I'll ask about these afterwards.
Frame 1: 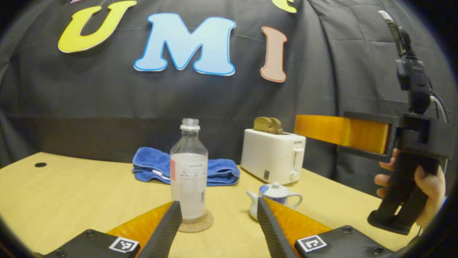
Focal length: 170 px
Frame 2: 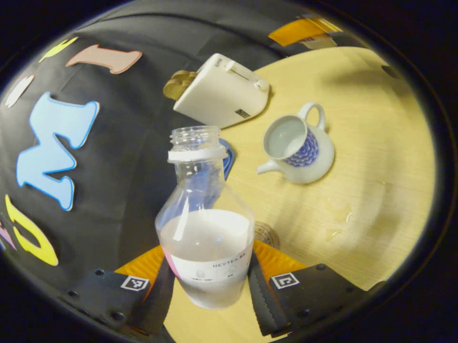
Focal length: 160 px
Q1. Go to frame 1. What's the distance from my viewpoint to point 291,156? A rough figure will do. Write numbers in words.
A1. Four hundred seventy-six millimetres

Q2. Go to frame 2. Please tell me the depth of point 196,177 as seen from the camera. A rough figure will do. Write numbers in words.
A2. Eighty-three millimetres

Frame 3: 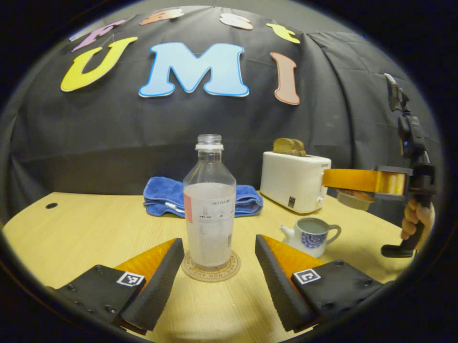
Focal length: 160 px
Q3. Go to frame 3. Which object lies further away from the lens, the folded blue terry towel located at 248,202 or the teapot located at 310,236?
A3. The folded blue terry towel

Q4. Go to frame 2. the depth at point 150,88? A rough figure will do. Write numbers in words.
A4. Three hundred forty-nine millimetres

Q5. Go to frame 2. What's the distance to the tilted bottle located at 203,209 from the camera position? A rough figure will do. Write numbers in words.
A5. Seventy-nine millimetres

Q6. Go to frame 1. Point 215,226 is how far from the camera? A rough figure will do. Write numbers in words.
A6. Two hundred sixty-six millimetres

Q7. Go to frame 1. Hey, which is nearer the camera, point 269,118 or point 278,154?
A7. Point 278,154

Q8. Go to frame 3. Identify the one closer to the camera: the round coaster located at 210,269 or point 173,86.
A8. The round coaster located at 210,269

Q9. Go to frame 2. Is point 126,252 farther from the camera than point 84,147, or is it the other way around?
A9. Point 126,252

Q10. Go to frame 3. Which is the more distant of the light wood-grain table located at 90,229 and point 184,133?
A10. Point 184,133

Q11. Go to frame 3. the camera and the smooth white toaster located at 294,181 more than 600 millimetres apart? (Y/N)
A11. N

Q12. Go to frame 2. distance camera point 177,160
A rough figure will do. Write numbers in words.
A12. Eighty-one millimetres

